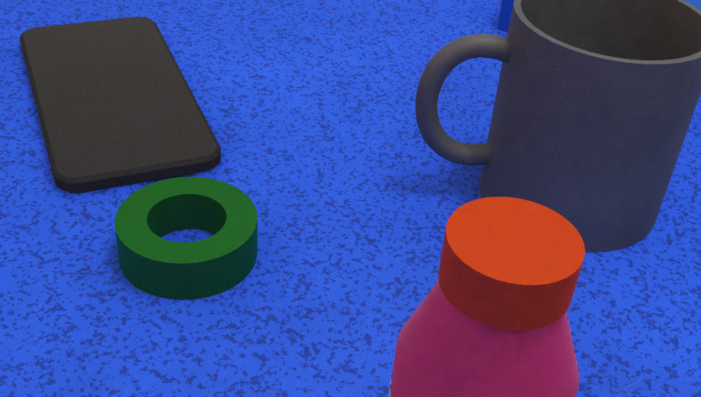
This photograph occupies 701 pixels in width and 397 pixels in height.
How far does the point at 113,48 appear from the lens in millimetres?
489

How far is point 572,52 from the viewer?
0.335m

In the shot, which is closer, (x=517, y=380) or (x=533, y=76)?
(x=517, y=380)

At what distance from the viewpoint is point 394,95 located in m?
0.485

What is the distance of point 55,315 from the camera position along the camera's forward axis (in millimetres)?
332

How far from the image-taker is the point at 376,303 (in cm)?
34.9

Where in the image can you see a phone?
[114,105]

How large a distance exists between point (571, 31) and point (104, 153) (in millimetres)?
226

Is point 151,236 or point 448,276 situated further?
point 151,236

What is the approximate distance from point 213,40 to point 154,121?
0.358 ft

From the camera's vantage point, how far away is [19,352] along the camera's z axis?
31.6 centimetres

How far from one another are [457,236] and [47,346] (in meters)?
0.193

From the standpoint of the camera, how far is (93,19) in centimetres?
53.5

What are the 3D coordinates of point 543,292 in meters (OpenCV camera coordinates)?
(0.039, 0.019, 0.178)

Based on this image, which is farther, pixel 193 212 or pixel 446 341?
pixel 193 212

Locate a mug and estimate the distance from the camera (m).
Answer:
(580, 110), 0.345 m

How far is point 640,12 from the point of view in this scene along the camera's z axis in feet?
1.299

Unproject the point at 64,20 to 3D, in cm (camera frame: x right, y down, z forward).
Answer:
(-17.4, -10.9, 53.1)

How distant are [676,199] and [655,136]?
82 millimetres
